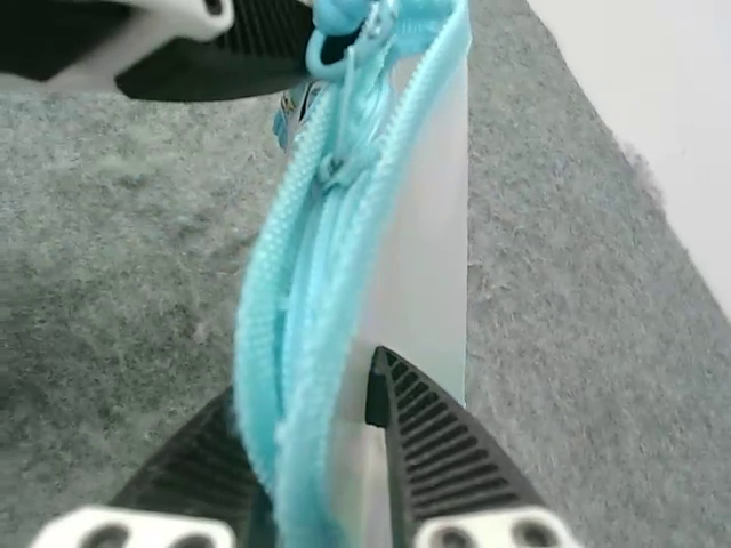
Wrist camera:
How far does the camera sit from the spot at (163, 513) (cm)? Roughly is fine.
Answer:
roughly 8 cm
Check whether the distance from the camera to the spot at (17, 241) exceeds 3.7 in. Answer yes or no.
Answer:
yes
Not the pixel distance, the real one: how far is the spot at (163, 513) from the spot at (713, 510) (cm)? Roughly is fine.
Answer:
roughly 37 cm
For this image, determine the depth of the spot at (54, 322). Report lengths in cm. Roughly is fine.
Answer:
roughly 22 cm
